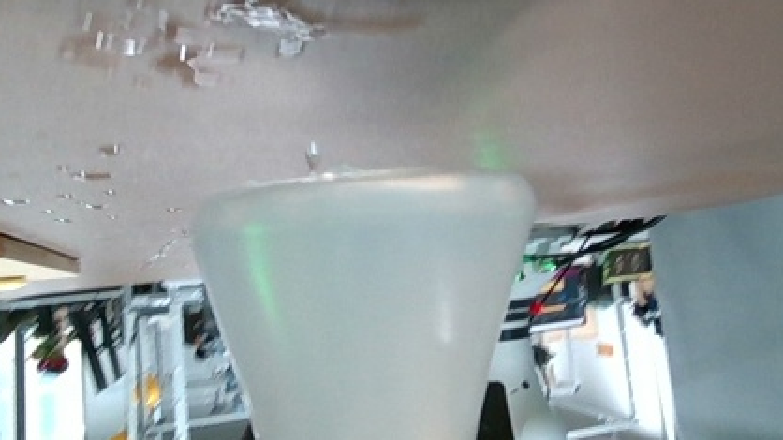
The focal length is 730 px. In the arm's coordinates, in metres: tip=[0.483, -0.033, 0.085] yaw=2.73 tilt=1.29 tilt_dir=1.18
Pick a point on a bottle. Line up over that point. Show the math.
Bottle: at (364, 337)
Going straight down, the gripper lands at: (355, 37)
Error right in the picture ≈ 0.001 m
Error up in the picture ≈ 0.043 m (measured parallel to the ground, though from here the point appears below the landing spot)
Picture right, in the arm's axes = (cos(yaw), sin(yaw)) = (cos(2.73), sin(2.73)) = (-0.916, 0.400)
Picture up, in the arm's axes = (-sin(yaw), cos(yaw)) = (-0.400, -0.916)
Move = error right × picture right + error up × picture up = 0.001 × (-0.916, 0.400) + 0.043 × (-0.400, -0.916) = (-0.018, -0.039) m
Goal = tip + move = (0.483, -0.033) + (-0.018, -0.039) = (0.465, -0.072) m
Distance to move = √((-0.018)² + (-0.039)²) = 0.043 m
Lined up to begin with (within 0.02 m)? 0.043 ≥ 0.02, so no
